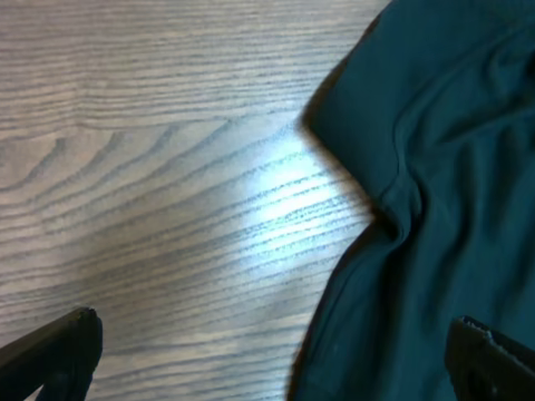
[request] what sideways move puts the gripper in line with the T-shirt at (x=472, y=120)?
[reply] Right 5 inches.
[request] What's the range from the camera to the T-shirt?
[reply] 9 inches.
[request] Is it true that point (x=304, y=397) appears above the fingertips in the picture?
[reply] No.
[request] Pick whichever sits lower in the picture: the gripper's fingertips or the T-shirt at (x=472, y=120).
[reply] The gripper's fingertips.
